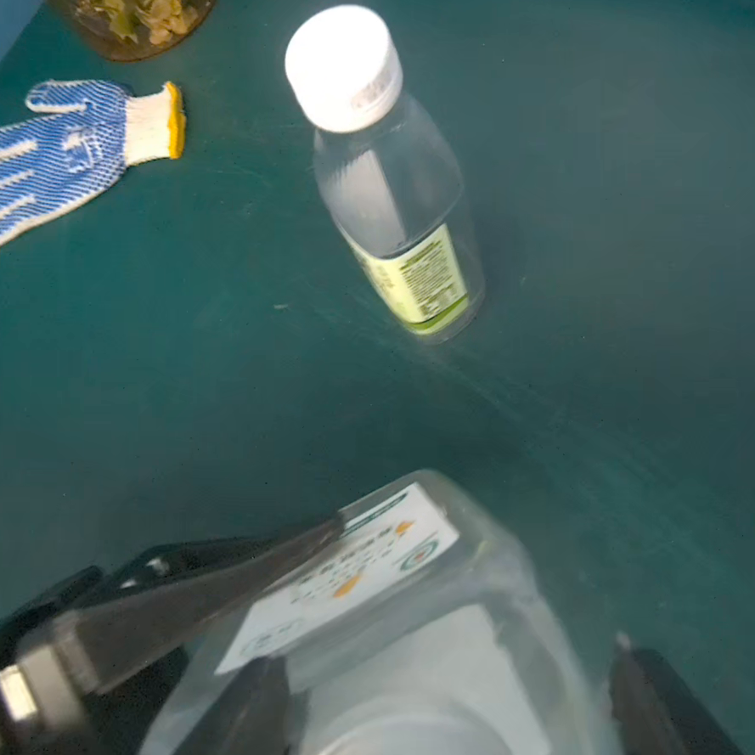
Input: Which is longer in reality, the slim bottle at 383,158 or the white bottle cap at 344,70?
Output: the slim bottle
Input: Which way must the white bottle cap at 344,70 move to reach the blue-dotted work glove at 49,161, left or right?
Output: left
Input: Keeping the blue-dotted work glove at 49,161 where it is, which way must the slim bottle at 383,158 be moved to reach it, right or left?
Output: left
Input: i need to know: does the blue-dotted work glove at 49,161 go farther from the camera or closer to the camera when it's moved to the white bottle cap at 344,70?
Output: closer
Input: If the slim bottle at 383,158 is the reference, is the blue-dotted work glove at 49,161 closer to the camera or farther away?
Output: farther
